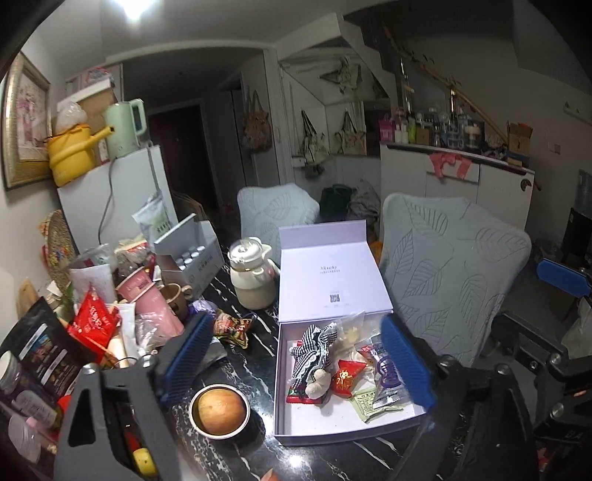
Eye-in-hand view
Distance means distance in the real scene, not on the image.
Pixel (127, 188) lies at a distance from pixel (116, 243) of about 9 inches.
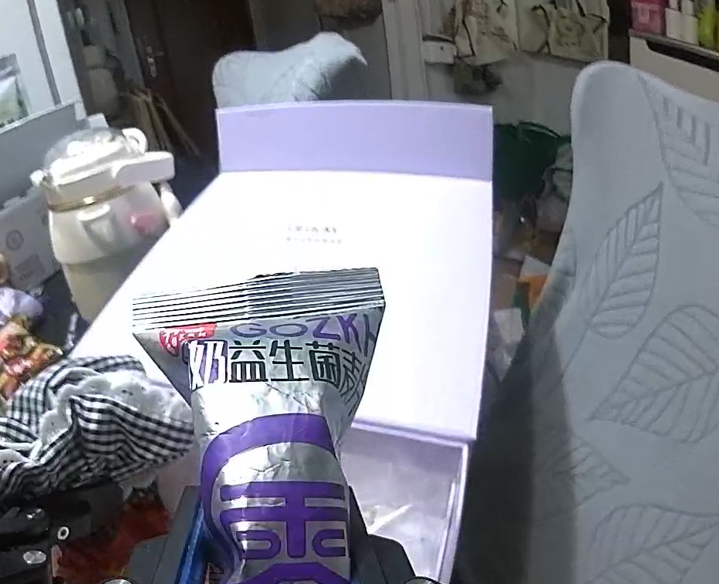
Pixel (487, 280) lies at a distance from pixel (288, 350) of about 7 inches.
